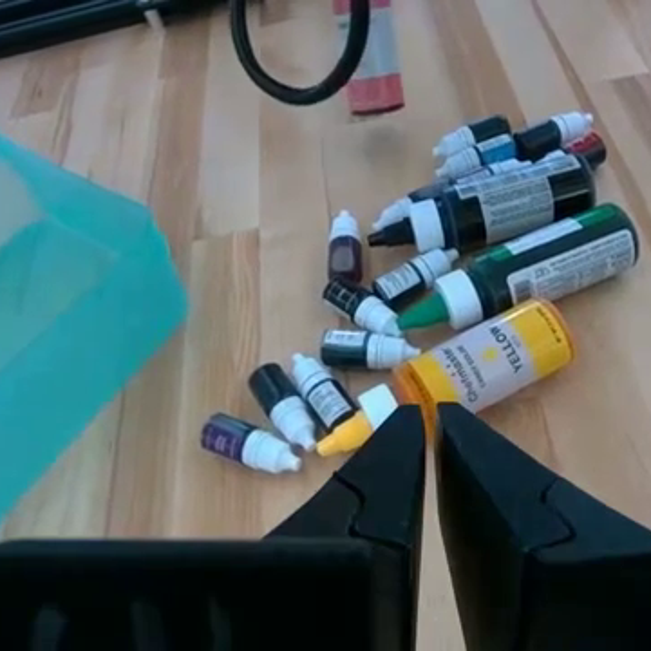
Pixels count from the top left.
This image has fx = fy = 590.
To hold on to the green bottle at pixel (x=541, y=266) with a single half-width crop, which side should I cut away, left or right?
Left.
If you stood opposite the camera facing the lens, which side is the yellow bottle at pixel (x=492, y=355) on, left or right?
Left.
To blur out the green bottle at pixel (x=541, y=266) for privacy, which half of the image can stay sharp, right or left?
Left.
